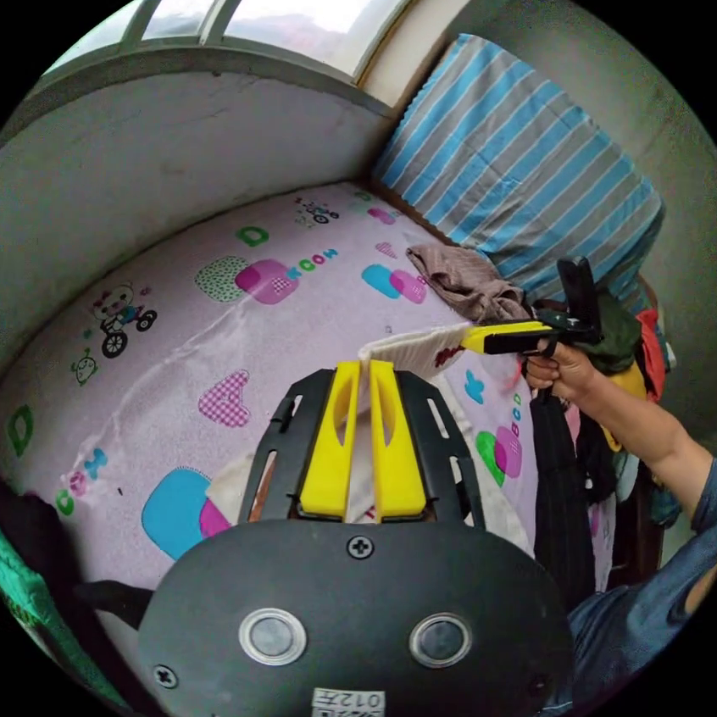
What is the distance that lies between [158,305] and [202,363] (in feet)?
0.544

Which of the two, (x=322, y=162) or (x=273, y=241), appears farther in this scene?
(x=322, y=162)

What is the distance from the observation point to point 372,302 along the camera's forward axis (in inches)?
22.68

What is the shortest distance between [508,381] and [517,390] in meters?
0.056

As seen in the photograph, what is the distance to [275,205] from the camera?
65.0 cm

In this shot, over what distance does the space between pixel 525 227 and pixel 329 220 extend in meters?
0.797

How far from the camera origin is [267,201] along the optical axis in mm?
648

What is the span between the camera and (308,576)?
38 millimetres

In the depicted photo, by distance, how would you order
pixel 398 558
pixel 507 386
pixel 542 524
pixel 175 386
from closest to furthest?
1. pixel 398 558
2. pixel 175 386
3. pixel 542 524
4. pixel 507 386

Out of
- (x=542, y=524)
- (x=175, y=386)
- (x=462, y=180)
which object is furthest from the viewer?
(x=462, y=180)

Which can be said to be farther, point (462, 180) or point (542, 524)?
point (462, 180)

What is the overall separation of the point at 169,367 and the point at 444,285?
737 mm

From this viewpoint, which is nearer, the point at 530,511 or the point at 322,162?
the point at 530,511

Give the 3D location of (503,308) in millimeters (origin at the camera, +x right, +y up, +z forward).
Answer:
(508, 180, 736)

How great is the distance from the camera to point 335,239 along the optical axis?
663 millimetres

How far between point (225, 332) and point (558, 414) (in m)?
0.892

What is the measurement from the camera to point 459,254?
845mm

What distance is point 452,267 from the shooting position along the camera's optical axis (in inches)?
27.08

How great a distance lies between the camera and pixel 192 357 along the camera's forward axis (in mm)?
338

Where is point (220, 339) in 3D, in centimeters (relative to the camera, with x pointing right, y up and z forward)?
(-24.2, 3.5, 37.5)

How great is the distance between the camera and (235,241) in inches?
19.87

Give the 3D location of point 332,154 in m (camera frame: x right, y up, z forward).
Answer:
(-0.098, 0.809, 0.736)

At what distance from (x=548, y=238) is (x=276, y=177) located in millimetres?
1063
